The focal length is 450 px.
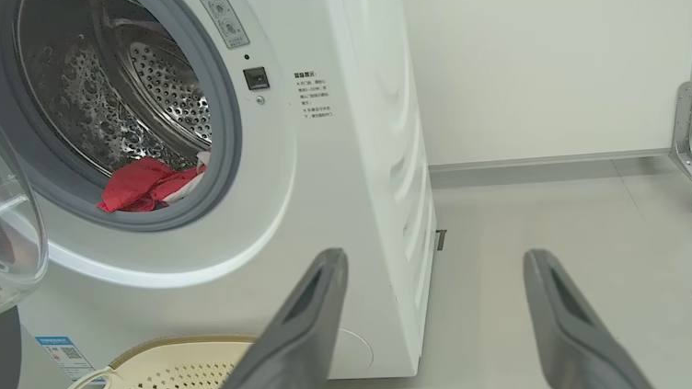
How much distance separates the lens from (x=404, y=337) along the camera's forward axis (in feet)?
1.753

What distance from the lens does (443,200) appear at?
0.995 m

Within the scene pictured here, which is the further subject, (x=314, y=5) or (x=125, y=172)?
(x=125, y=172)

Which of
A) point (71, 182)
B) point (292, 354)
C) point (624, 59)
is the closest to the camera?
point (292, 354)

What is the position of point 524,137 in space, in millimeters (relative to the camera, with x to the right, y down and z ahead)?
(381, -123, 935)

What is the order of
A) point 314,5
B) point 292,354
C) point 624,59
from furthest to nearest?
point 624,59
point 314,5
point 292,354

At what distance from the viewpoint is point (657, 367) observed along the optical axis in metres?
0.522

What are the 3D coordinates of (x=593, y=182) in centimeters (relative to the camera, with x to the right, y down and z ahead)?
(54.6, -2.8, 94.0)

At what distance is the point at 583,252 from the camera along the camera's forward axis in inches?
29.49

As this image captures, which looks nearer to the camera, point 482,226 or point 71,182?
point 71,182

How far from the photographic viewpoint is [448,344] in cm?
63.5

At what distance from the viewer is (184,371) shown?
60.0 cm

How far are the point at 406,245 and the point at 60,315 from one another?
452mm

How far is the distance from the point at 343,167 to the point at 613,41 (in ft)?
2.168

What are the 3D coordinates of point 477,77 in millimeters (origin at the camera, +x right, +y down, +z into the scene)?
(261, -233, 890)

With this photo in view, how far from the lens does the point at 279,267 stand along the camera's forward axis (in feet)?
1.680

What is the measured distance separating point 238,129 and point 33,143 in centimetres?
24.9

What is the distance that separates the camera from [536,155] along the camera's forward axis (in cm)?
95.0

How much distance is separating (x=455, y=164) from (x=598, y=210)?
1.040 ft

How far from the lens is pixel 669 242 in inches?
28.37

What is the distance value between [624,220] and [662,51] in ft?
1.053

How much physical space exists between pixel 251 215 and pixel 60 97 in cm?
28.3

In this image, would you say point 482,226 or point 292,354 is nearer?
point 292,354
